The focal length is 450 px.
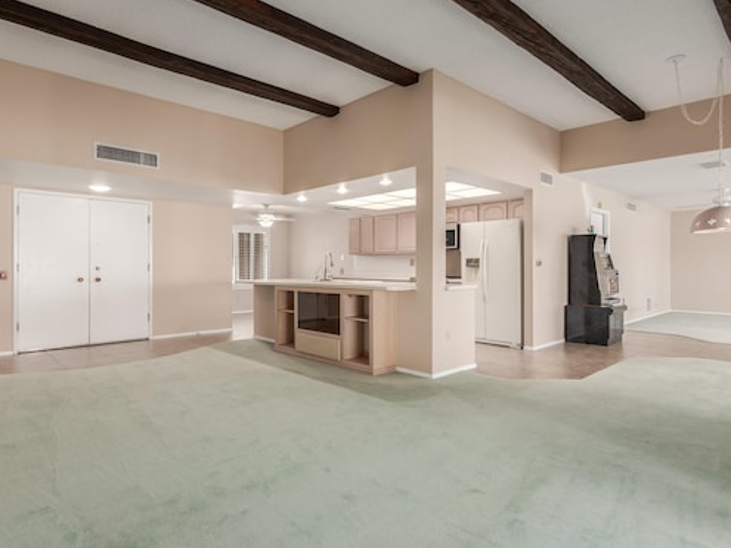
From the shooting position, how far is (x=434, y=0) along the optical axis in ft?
10.9

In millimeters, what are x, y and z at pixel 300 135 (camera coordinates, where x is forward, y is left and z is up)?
(6251, 914, 1963)

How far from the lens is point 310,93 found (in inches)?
205

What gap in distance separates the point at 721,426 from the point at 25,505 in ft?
13.7

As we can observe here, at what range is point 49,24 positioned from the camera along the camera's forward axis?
3.45 meters

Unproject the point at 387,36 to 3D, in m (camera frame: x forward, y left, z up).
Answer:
(3.80, -0.19, 2.05)

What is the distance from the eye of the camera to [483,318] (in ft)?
21.3

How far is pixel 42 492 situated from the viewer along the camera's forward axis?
7.14 ft

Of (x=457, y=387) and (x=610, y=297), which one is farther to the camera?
(x=610, y=297)

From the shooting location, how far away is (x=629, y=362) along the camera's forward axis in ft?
16.8

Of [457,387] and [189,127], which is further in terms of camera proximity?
[189,127]

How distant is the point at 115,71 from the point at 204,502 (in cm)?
442

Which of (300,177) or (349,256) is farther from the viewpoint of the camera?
(349,256)

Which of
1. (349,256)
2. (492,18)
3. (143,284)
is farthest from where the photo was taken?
(349,256)

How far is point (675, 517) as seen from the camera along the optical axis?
1.96 metres

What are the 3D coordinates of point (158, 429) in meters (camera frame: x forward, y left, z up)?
(3.04, 1.40, -1.05)

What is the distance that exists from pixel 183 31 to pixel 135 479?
11.4 feet

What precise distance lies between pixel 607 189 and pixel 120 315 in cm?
829

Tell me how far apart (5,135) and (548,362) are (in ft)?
20.3

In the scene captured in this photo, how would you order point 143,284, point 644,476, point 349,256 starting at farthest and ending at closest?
1. point 349,256
2. point 143,284
3. point 644,476

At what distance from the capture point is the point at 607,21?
3.54m

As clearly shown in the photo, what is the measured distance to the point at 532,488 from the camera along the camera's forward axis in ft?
7.29

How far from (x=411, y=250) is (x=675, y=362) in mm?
4158
